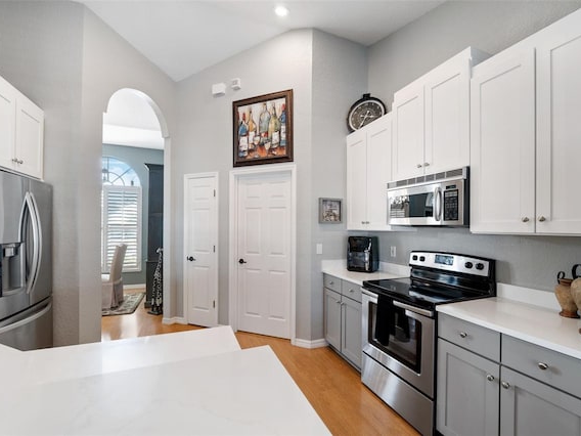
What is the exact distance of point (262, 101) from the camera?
3.77 meters

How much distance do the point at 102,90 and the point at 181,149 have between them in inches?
50.9

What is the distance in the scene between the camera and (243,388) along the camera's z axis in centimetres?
75

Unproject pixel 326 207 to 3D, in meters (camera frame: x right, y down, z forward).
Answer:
(0.43, -0.13, 3.51)

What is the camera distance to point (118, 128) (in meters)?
5.73

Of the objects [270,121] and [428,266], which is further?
[270,121]

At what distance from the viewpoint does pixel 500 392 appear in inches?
60.0

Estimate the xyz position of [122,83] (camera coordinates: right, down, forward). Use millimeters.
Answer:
(-1930, -1548, 3527)

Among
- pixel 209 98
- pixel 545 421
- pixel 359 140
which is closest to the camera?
pixel 545 421

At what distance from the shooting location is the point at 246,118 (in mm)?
3888

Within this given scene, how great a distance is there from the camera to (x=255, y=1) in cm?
305

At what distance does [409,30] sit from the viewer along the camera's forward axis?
319cm

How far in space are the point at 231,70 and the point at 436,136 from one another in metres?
2.90

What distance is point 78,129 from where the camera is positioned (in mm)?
2913

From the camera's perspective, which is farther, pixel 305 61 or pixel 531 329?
pixel 305 61

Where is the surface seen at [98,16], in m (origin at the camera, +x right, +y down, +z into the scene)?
(-1.98, -2.08, 3.18)

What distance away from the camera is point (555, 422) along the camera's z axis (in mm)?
1302

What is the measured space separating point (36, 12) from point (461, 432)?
474cm

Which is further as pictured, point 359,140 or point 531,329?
point 359,140

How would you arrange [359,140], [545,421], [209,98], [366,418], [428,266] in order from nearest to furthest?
[545,421]
[366,418]
[428,266]
[359,140]
[209,98]

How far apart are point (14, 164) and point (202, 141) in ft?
6.98

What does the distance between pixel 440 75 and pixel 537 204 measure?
46.9 inches

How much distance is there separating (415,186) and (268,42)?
8.67ft
